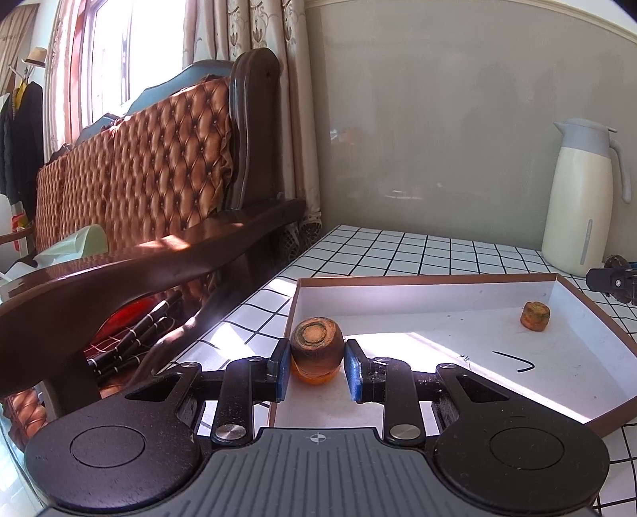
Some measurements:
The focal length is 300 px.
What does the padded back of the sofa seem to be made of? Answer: It seems to be made of brown leather or imitation leather.
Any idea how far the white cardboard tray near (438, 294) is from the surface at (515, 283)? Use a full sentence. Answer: The distance of the white cardboard tray near (438, 294) from the surface at (515, 283) is about 4.1 in.
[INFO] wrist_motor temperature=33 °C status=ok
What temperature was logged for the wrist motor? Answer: The wrist motor temperature was logged as 33 °C.
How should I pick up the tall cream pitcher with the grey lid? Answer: By its handle, keeping it upright.
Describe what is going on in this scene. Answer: A black gripper is at a small round object with a brown top, beside a shallow white tray on a tiled-pattern surface. A little brown piece lies in the tray and a tall pitcher stands behind it. On the left there is a sofa beneath a bright, curtained window.
